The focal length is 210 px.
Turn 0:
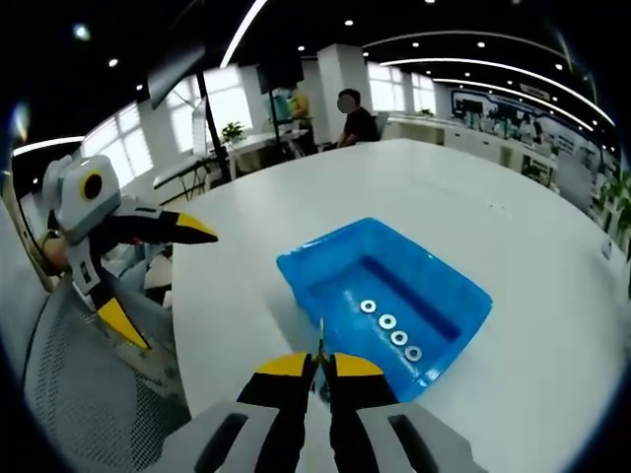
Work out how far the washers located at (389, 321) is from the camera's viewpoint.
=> Close to 18.5 cm.
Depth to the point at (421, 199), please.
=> Looks like 37.7 cm.
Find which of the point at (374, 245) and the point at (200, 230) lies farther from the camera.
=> The point at (374, 245), by depth.
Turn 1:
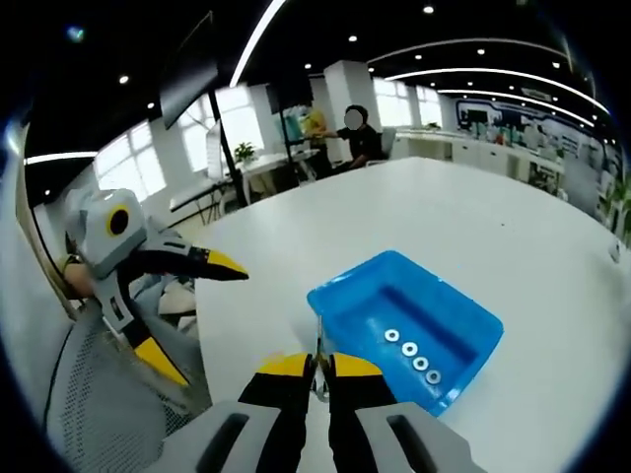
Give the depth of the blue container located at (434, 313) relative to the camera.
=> The blue container located at (434, 313) sits about 20.0 cm away.
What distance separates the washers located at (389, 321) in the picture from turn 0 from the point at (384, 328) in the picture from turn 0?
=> Approximately 1.1 cm.
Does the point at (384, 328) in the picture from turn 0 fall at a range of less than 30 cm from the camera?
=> yes
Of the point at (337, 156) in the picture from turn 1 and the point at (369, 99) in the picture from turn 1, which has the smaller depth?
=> The point at (369, 99) in the picture from turn 1, by the look of it.
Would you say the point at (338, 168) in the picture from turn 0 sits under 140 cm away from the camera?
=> yes
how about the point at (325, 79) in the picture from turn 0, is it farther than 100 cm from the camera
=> yes
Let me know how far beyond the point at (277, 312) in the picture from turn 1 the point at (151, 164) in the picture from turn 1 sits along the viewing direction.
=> Just about 248.9 cm.
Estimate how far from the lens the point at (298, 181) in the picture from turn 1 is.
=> I'd say 235.6 cm.
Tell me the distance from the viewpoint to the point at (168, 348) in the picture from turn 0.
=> 19.4 cm from the camera.
